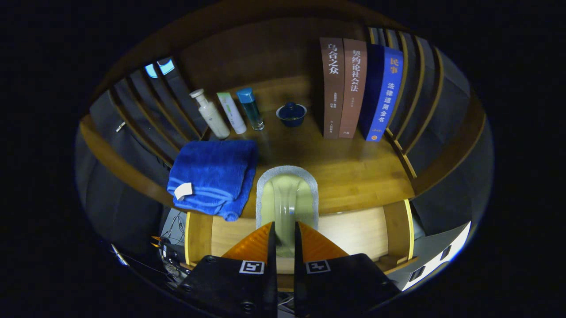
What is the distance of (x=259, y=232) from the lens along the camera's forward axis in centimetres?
11.2

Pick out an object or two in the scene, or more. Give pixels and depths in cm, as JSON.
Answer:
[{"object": "white bottle", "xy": [210, 114], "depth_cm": 31.0}, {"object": "wooden countertop", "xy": [358, 170], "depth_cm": 27.1}, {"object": "dark blue lidded cup", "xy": [291, 114], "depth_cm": 33.6}, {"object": "blue bottle", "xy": [250, 108], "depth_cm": 31.1}, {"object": "folded blue towel", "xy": [212, 176], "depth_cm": 24.2}, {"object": "drawer", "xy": [354, 232], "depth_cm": 29.6}]

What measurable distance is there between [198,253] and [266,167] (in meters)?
0.33

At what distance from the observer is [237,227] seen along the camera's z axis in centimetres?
35.0

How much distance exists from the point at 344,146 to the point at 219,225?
0.42 m

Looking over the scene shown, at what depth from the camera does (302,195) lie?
156 mm

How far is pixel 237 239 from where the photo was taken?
1.087ft

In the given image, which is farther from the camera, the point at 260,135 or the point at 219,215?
the point at 260,135

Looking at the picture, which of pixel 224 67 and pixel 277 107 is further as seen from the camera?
pixel 277 107

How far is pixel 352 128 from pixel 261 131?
0.778ft

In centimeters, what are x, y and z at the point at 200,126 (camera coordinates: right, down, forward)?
(-26.9, -14.0, 38.3)

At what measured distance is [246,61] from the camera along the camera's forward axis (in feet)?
0.88

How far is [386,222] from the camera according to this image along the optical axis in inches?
11.29

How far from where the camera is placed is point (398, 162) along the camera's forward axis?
10.22 inches

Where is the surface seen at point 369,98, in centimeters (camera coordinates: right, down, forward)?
(17.1, -15.7, 23.1)

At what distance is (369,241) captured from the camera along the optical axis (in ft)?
0.90

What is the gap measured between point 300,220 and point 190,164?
9.90 inches

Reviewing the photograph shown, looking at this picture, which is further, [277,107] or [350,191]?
[277,107]
